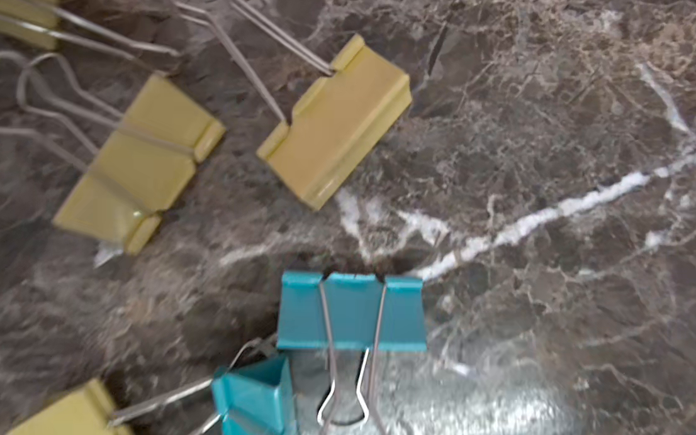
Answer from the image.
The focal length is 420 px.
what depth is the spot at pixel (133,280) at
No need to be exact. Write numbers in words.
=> Sixteen centimetres.
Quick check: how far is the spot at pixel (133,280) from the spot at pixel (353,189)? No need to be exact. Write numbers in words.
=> Eight centimetres.
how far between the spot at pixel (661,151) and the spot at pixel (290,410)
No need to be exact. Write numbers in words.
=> Seventeen centimetres.
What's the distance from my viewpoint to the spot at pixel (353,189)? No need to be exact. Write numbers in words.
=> Sixteen centimetres.
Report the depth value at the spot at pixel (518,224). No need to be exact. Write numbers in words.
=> Sixteen centimetres.
